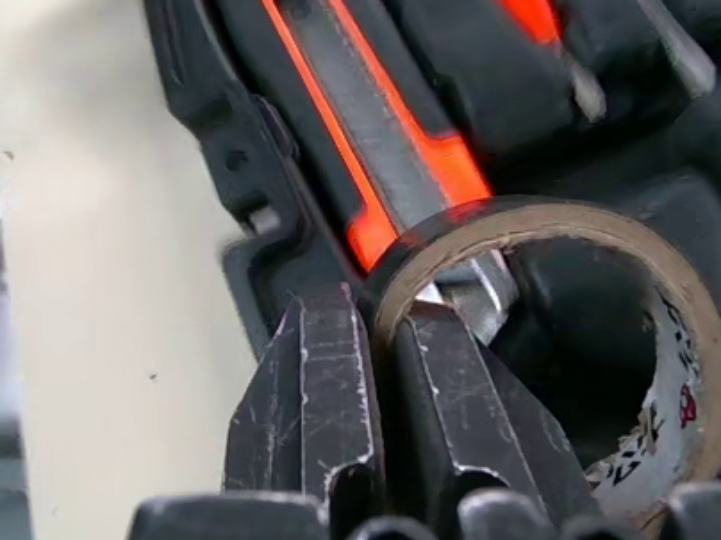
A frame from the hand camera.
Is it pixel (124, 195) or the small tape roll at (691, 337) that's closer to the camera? The small tape roll at (691, 337)
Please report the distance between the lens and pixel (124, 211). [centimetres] ~18.2 cm
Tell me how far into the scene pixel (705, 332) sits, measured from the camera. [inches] ~3.5 in
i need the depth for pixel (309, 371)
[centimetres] ~7.2 cm
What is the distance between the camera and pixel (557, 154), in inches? ~5.8 in
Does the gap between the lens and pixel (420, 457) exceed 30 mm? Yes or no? Yes
